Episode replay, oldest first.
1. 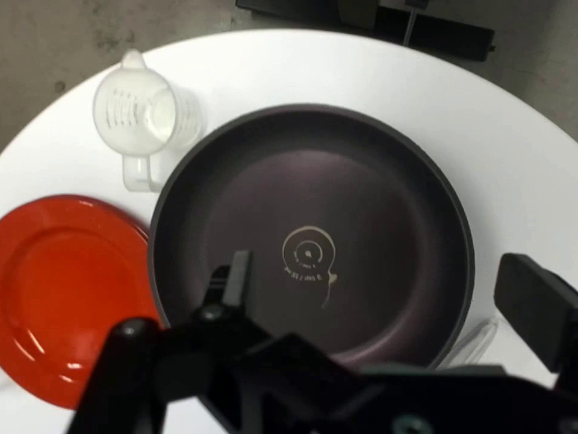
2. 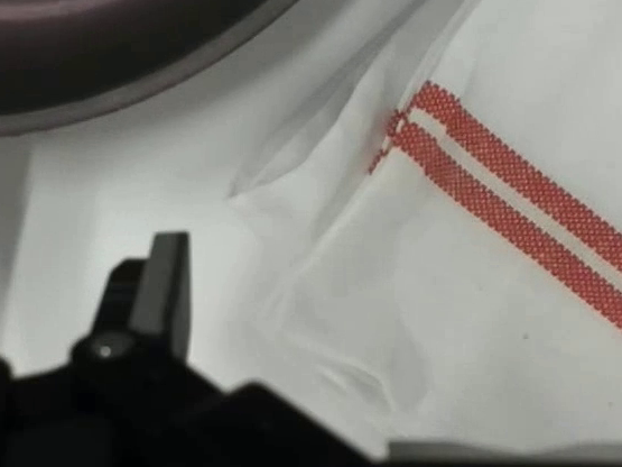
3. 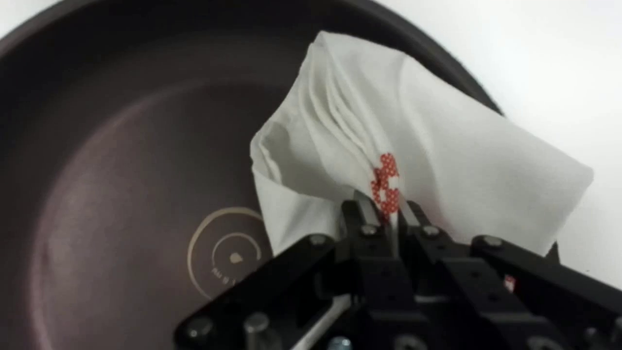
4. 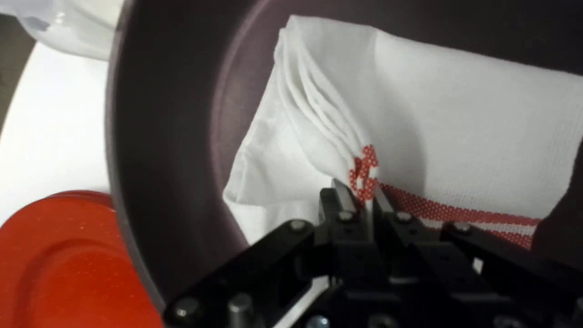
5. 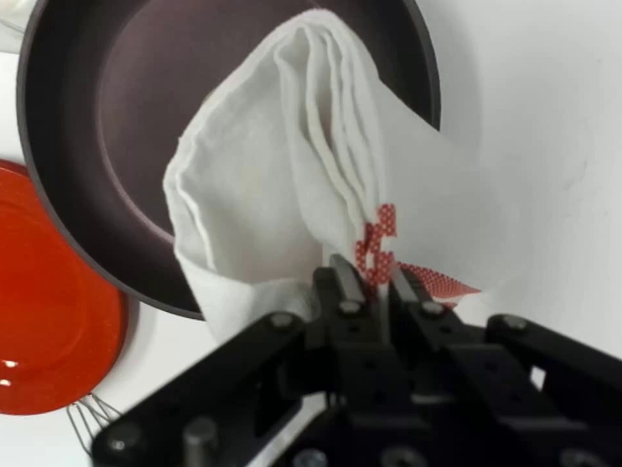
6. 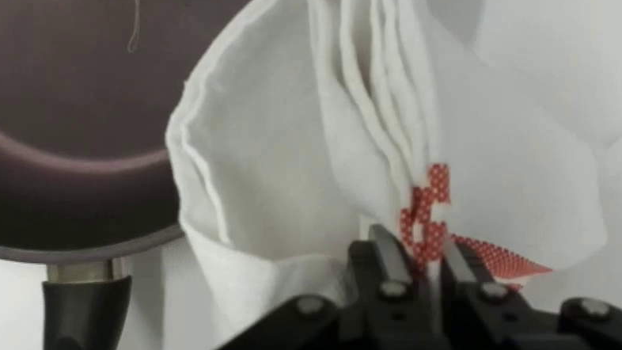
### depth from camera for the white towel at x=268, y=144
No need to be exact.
Along the camera's viewing axis, the white towel at x=268, y=144 is 17 cm out.

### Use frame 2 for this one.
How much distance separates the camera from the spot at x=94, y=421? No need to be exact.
Seen from the camera, the spot at x=94, y=421 lies at a depth of 11 cm.

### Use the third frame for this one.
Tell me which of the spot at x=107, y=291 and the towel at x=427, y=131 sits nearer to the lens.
Of the spot at x=107, y=291 and the towel at x=427, y=131, the one in front from the camera's view is the towel at x=427, y=131.

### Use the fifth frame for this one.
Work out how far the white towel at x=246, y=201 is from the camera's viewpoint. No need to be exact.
The distance from the camera to the white towel at x=246, y=201 is 18 cm.

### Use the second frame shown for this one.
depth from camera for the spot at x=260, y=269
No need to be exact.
From the lens, the spot at x=260, y=269 is about 30 cm away.

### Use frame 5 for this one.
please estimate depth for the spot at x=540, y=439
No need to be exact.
The distance between the lens and the spot at x=540, y=439 is 8 cm.

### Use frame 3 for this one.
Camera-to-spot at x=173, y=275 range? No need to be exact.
Judging by eye, the spot at x=173, y=275 is 21 cm from the camera.

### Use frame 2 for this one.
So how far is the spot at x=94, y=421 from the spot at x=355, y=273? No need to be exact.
Measured in 3D, the distance from the spot at x=94, y=421 to the spot at x=355, y=273 is 18 cm.

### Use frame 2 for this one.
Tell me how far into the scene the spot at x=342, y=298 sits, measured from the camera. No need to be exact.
Seen from the camera, the spot at x=342, y=298 lies at a depth of 29 cm.

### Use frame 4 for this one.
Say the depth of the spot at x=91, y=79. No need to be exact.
From the lens, the spot at x=91, y=79 is about 27 cm away.

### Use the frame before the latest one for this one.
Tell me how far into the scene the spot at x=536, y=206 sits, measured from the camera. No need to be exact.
The spot at x=536, y=206 sits 41 cm from the camera.

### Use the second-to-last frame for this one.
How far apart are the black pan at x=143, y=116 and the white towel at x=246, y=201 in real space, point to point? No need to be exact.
Measured point to point, the black pan at x=143, y=116 and the white towel at x=246, y=201 are 26 cm apart.

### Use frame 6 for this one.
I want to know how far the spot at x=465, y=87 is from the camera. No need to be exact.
Looking through the camera, the spot at x=465, y=87 is about 16 cm away.

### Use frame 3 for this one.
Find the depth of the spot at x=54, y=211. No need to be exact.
The range from the camera to the spot at x=54, y=211 is 21 cm.

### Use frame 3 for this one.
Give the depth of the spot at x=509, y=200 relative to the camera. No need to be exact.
The spot at x=509, y=200 lies at roughly 15 cm from the camera.

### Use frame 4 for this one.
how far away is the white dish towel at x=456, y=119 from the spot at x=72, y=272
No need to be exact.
The white dish towel at x=456, y=119 lies at a distance from the spot at x=72, y=272 of about 31 cm.

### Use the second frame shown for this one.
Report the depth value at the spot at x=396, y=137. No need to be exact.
The range from the camera to the spot at x=396, y=137 is 27 cm.

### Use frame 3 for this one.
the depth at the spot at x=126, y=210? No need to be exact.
The distance between the lens and the spot at x=126, y=210 is 22 cm.

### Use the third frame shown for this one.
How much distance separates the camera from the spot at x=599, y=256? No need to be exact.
The camera is separated from the spot at x=599, y=256 by 22 cm.

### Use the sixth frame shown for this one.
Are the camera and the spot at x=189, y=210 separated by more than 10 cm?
yes

